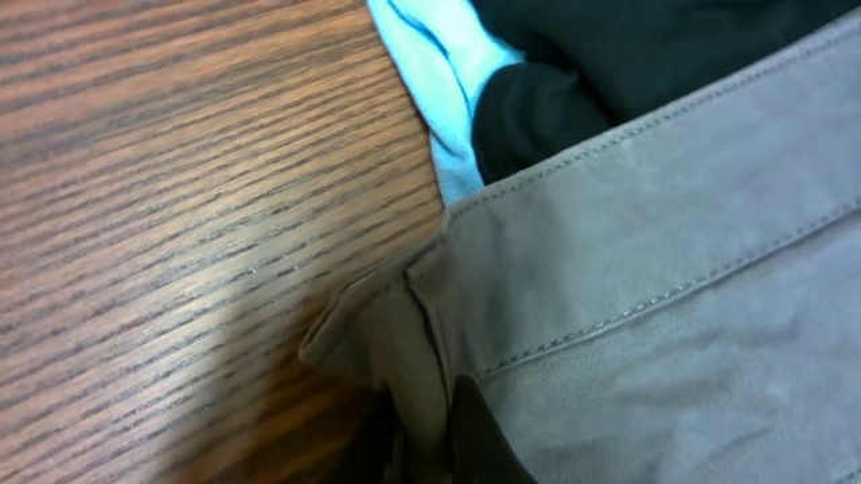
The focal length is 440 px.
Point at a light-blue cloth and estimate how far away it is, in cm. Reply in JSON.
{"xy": [437, 67], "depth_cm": 11.5}
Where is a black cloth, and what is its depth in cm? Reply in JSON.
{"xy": [606, 55], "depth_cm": 11.1}
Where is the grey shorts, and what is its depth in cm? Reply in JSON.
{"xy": [646, 270], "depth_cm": 11.3}
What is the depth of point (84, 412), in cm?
9.0
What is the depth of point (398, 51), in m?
0.117
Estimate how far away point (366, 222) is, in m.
0.111
